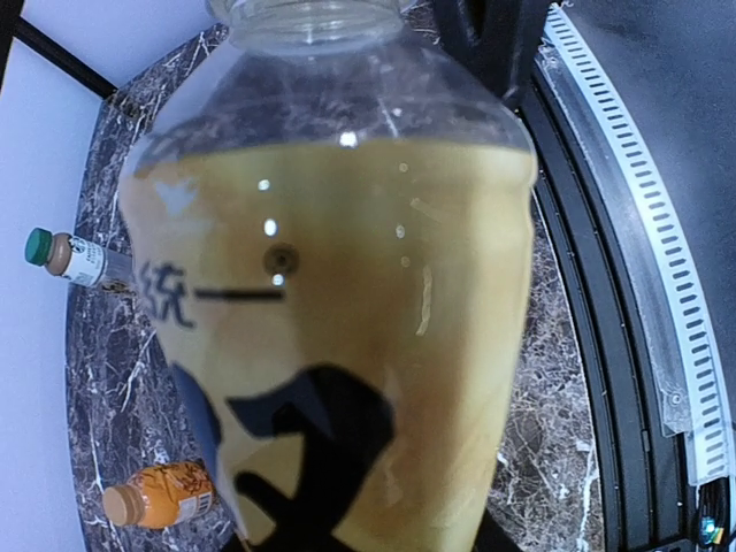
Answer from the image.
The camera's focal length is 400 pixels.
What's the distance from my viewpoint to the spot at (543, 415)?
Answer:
0.280 m.
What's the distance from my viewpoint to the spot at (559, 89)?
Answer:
0.336 m.
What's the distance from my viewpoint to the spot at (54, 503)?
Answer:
0.428 m.
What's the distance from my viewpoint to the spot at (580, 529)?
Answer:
0.242 m.
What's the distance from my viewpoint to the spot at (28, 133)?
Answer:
0.528 m.
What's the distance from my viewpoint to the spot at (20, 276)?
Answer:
0.487 m.
